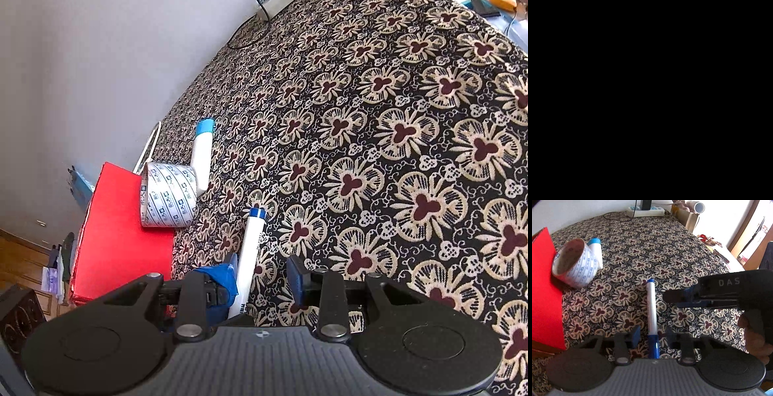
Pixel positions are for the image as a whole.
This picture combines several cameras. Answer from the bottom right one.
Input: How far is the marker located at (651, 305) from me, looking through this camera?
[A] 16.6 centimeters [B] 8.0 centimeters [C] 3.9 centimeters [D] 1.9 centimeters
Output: [A]
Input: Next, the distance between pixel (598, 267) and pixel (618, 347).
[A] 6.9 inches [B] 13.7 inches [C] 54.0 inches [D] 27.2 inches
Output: [A]
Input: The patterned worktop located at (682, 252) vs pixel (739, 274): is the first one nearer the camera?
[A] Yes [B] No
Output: [B]
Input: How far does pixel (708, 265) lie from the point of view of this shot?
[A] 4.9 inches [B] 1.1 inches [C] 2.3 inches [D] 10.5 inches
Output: [D]
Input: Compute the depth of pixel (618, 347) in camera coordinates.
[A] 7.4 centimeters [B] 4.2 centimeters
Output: [A]
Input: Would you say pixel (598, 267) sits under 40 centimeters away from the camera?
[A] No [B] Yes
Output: [B]
